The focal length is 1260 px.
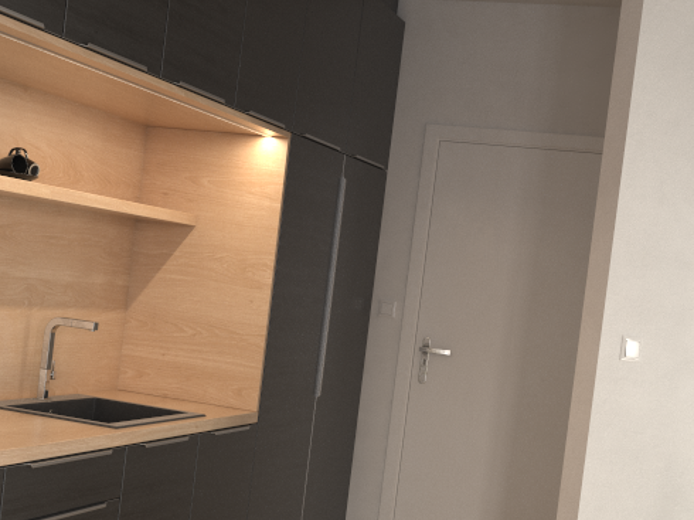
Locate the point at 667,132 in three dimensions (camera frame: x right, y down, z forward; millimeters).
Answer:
(1013, -401, 3987)

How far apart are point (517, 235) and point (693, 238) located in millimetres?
1619

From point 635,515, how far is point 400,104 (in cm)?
250

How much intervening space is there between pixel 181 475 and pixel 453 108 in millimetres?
2387

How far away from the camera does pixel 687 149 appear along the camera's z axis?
402 cm

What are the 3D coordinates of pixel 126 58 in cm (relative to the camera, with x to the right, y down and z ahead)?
(-61, -55, 350)

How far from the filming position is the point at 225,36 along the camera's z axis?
4099 mm

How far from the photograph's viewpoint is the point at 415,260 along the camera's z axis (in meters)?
5.77

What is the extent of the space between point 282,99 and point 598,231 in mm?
1292

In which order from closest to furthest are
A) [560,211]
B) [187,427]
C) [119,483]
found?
[119,483] < [187,427] < [560,211]

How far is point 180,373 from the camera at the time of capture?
4779 millimetres

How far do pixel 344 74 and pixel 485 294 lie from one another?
1.21 meters

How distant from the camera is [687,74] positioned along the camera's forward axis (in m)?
4.01

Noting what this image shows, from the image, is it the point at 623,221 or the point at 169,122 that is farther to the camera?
the point at 169,122

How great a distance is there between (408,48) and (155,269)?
175 centimetres

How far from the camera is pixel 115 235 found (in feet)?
15.5

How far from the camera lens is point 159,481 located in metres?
3.97

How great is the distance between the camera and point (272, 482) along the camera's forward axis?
4894 mm

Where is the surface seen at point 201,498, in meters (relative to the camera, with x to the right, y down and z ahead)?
(-0.50, 0.82, 4.29)

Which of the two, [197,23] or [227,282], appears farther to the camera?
[227,282]

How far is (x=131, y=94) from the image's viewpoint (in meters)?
3.98

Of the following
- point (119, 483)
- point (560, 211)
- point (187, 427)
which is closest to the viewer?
point (119, 483)

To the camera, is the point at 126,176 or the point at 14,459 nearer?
the point at 14,459
